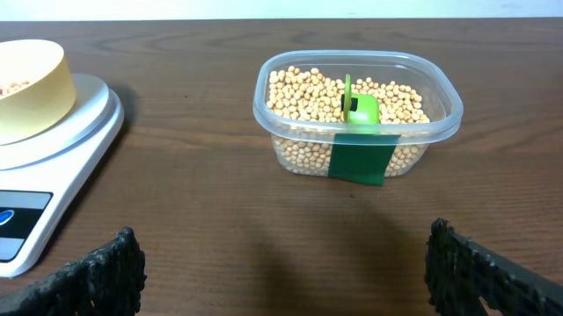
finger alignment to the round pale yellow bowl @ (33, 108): 201 mm to the left; 11 mm up.
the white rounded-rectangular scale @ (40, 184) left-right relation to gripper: Left.
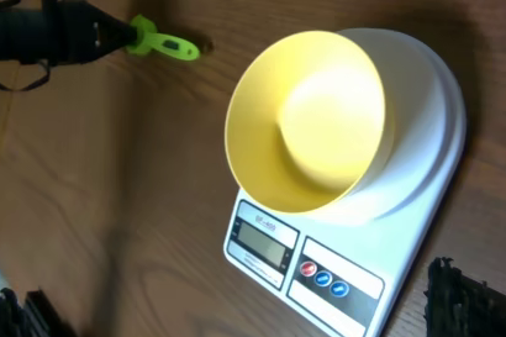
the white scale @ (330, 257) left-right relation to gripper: Right.
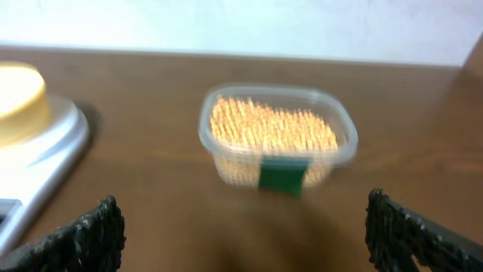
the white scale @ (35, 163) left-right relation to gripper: Left.
